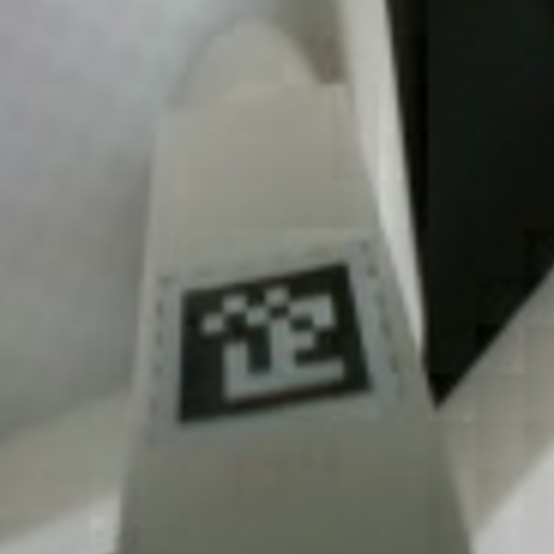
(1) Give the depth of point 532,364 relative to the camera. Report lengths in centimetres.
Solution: 18.4
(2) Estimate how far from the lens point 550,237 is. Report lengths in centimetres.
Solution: 19.2
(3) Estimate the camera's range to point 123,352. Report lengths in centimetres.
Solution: 18.2
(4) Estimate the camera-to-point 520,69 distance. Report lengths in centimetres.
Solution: 18.4
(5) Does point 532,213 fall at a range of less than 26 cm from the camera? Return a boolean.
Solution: true
